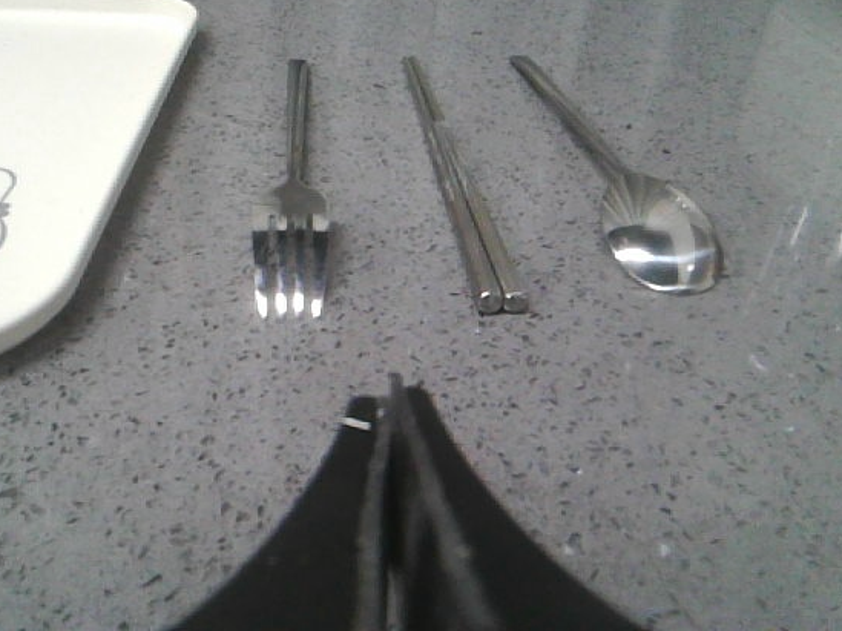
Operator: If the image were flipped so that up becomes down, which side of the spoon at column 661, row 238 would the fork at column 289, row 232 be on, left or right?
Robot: left
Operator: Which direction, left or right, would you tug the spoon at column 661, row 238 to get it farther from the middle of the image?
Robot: right
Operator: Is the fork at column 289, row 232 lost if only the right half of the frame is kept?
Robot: yes
